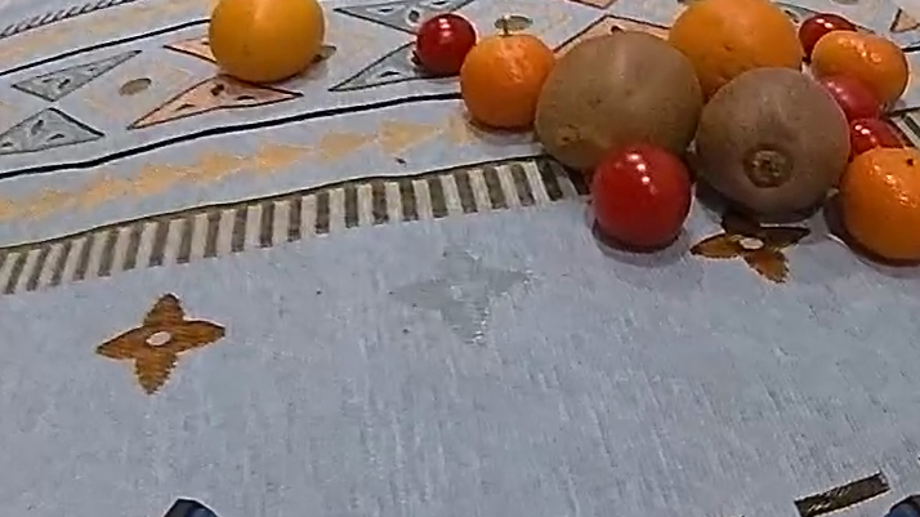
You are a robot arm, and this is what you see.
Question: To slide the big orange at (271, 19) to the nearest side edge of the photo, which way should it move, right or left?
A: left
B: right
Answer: A: left

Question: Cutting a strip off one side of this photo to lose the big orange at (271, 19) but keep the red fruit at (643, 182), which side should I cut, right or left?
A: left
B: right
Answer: A: left

